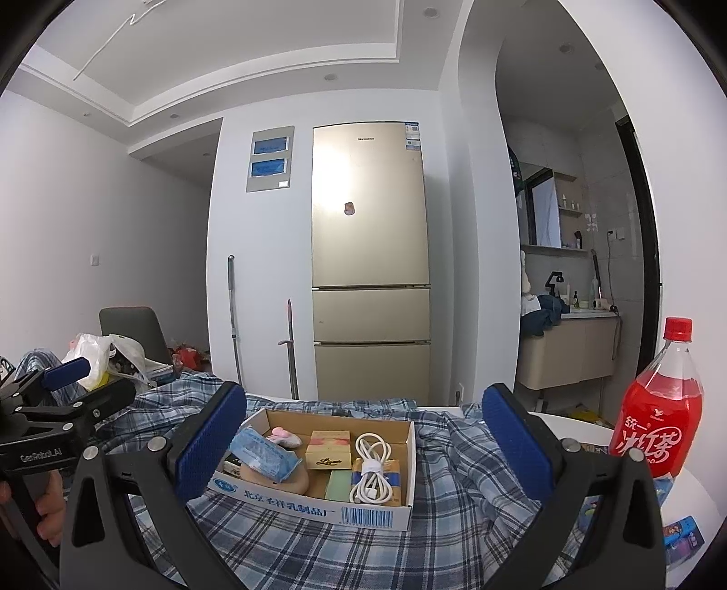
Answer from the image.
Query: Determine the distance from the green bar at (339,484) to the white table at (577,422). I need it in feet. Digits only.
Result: 1.4
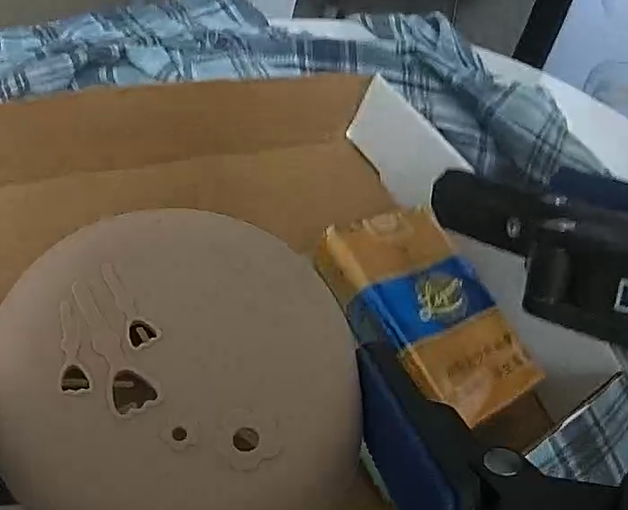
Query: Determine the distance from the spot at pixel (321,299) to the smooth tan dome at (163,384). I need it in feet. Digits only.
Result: 0.1
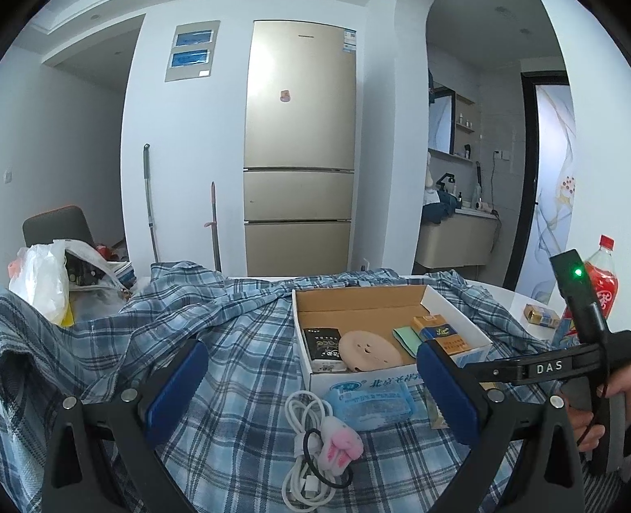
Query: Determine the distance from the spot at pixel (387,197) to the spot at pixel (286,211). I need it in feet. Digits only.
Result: 2.0
